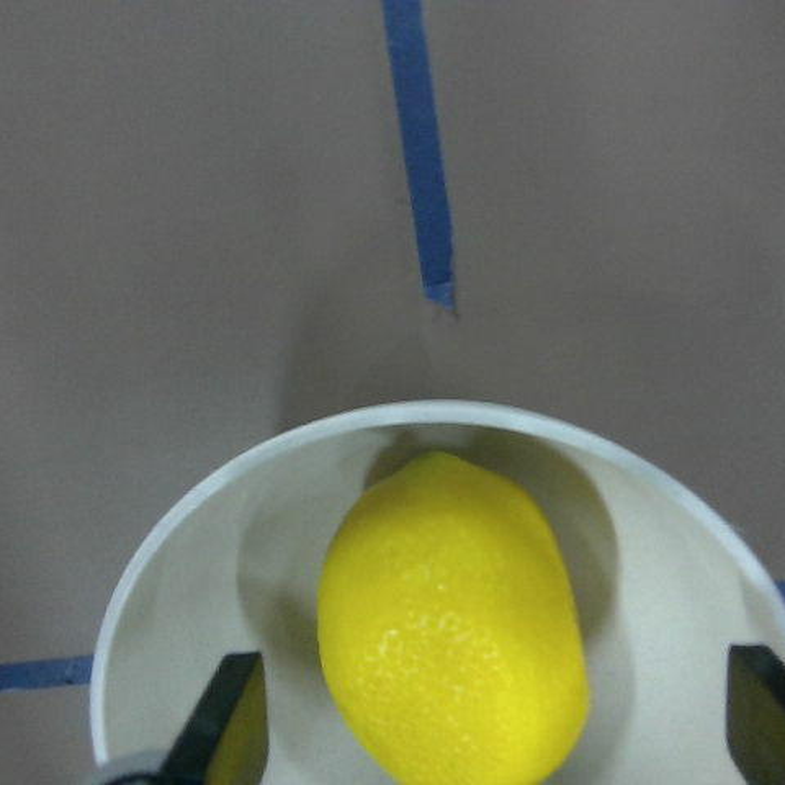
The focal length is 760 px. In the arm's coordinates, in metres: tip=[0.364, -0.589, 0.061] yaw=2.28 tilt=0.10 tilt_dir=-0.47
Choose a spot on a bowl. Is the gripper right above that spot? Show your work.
Bowl: pixel (669, 587)
Where the gripper would land: (491, 660)
Gap right in the picture ≈ 0.046 m
Gap up in the picture ≈ -0.003 m
Picture right, in the arm's axes = (cos(yaw), sin(yaw)) = (cos(2.28), sin(2.28)) = (-0.651, 0.759)
Picture up, in the arm's axes = (-sin(yaw), cos(yaw)) = (-0.759, -0.651)
Move = gap right × picture right + gap up × picture up = 0.046 × (-0.651, 0.759) + (-0.003) × (-0.759, -0.651) = (-0.028, 0.037) m
Target = tip + move = (0.364, -0.589) + (-0.028, 0.037) = (0.336, -0.552) m
Distance to move = √((-0.028)² + 0.037²) = 0.046 m
Lined up (within 0.02 m)? 0.046 ≥ 0.02, so no
